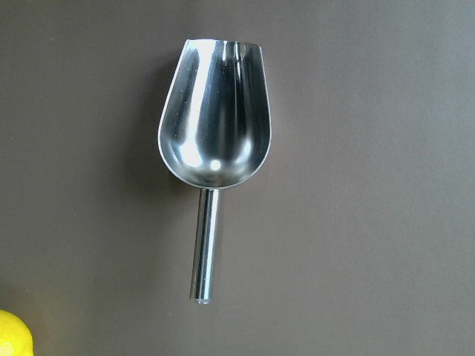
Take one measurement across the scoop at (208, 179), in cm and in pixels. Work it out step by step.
Physical span ≈ 22.4 cm
Opposite edges: (192, 298), (227, 41)
Span in the image = √((227 - 192)² + (298 - 41)²) = 259 px
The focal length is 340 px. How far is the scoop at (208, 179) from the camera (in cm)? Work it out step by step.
Distance = focal length · physical span / span in the image = 340 · 22.4 / 259 = 29.4 cm
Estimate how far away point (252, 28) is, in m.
0.33
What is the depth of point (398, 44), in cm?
32.5
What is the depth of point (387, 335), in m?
0.33
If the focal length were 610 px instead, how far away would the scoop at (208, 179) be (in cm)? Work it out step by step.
Distance = focal length · physical span / span in the image = 610 · 22.4 / 259 = 52.8 cm
